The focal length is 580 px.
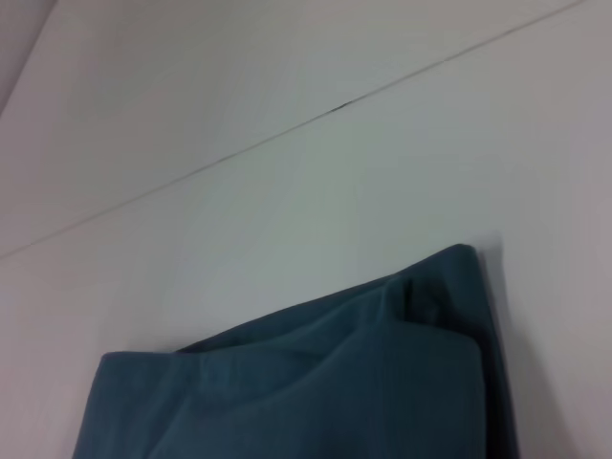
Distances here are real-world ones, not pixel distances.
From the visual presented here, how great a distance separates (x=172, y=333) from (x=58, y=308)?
0.563 ft

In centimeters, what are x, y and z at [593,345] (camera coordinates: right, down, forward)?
(10.5, 4.2, 21.9)

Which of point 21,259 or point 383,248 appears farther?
point 21,259

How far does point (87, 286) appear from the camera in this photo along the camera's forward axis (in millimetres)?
487

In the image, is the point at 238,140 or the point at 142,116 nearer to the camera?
the point at 238,140

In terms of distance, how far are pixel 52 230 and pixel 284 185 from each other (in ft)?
1.049

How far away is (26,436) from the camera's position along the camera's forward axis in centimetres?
43.4

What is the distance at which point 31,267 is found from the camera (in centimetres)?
57.9

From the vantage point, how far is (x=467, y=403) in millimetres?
225

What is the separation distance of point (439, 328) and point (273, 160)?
0.658 ft

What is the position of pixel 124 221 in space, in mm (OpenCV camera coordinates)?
(-160, -9, 500)

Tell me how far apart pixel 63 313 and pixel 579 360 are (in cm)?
41.1

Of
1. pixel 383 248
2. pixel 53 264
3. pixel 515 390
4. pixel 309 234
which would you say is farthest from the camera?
pixel 53 264

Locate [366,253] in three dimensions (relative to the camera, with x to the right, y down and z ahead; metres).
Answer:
(0.030, 0.012, 0.310)

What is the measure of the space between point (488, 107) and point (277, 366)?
175 millimetres

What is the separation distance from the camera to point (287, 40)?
476mm

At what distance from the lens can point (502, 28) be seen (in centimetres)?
32.9

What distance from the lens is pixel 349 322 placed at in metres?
0.285

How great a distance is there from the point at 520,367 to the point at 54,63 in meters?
0.872

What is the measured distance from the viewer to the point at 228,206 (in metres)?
0.414

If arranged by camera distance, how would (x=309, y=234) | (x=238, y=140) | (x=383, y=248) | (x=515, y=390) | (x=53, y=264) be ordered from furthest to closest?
(x=53, y=264) > (x=238, y=140) > (x=309, y=234) > (x=383, y=248) > (x=515, y=390)

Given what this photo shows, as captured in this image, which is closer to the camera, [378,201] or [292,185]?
[378,201]

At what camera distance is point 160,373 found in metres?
0.355
